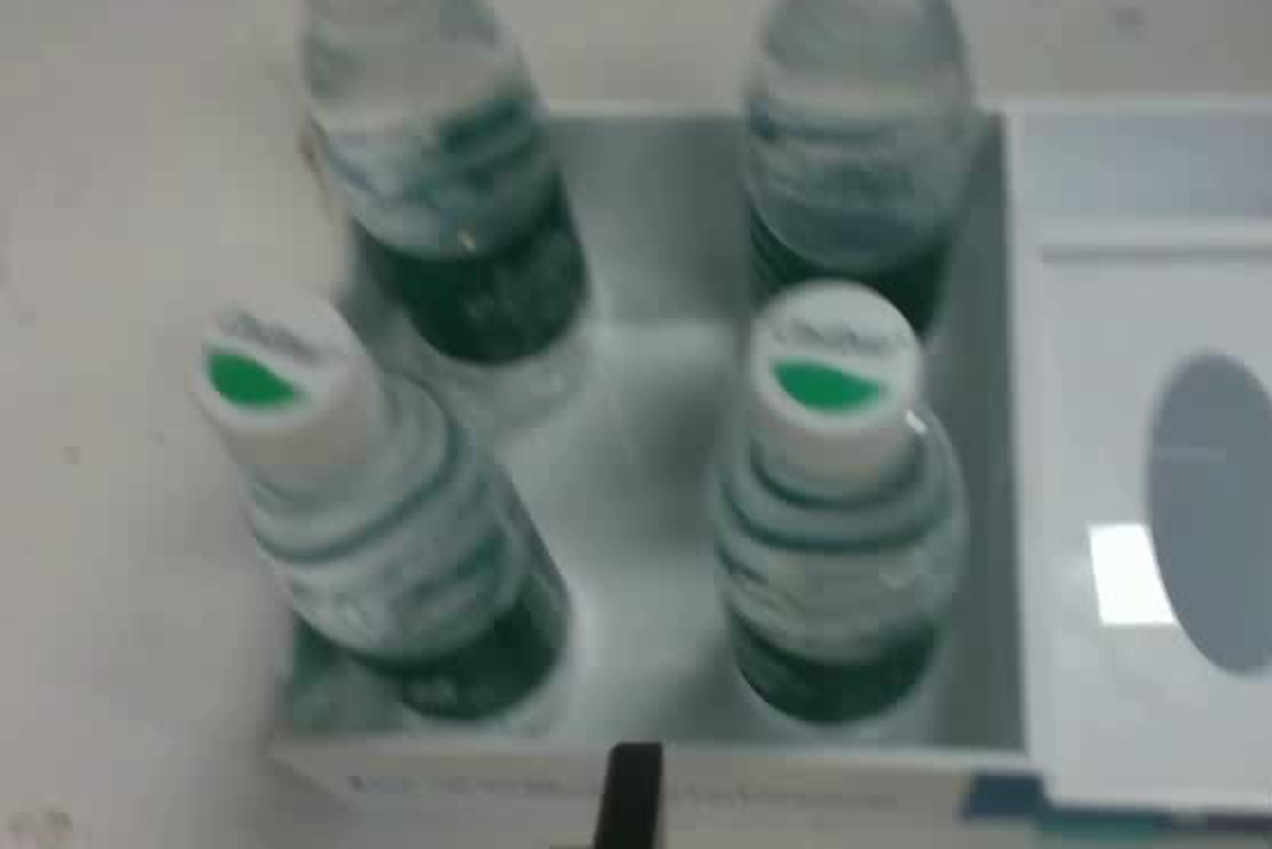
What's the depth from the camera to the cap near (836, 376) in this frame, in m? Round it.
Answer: Around 0.25 metres.
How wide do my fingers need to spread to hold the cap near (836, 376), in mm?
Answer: Around 31 millimetres.
